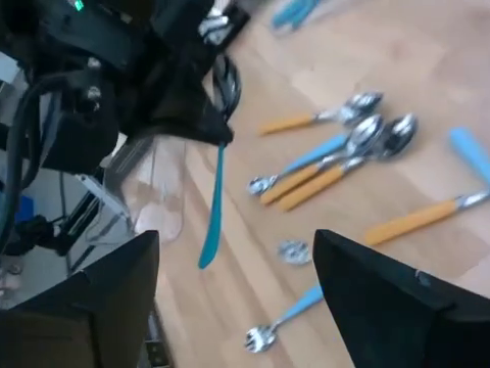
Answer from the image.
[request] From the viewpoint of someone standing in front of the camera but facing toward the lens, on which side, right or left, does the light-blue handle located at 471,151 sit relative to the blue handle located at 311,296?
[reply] left
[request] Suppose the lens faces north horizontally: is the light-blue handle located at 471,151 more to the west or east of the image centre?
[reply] east
